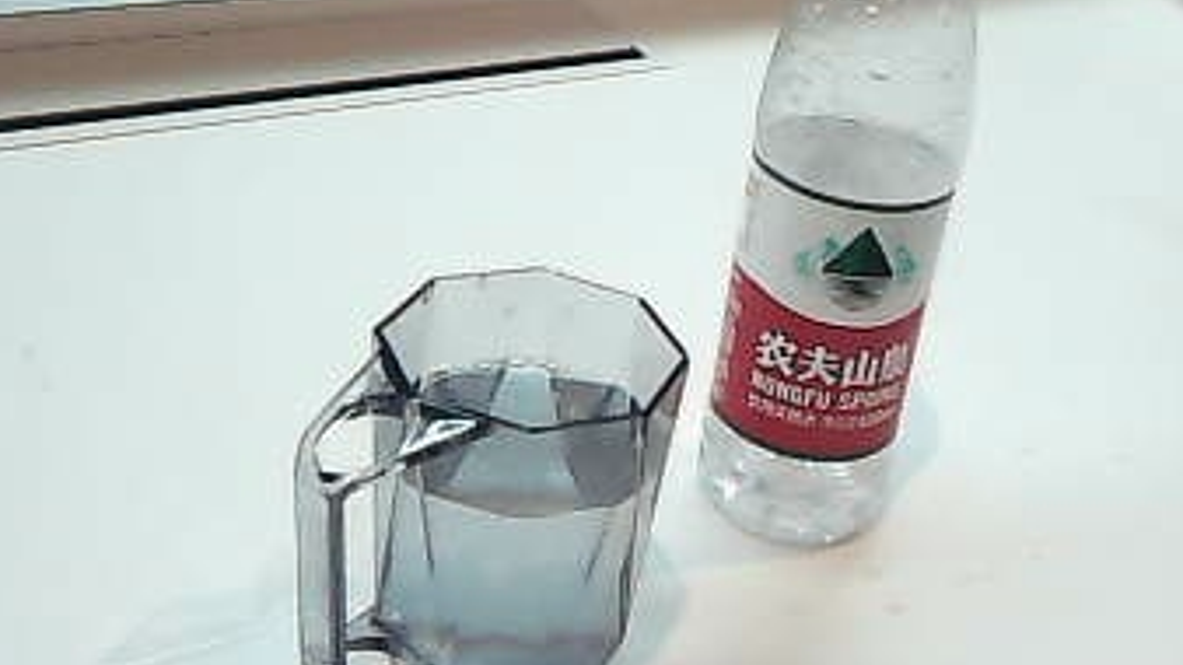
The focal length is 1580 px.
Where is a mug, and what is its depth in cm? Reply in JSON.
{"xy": [502, 642], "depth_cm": 42.3}
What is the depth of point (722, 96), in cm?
87.5
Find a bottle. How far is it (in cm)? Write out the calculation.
Location: (869, 82)
Endpoints: (753, 164), (948, 207)
Apparent size = sqrt((948 - 753)^2 + (207 - 164)^2) = 200 px
True size ≈ 6.0 cm
Distance = focal length * true size / apparent size = 1580 * 6.0 / 200 = 47.4 cm
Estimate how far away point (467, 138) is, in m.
0.781
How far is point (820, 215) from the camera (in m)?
0.470
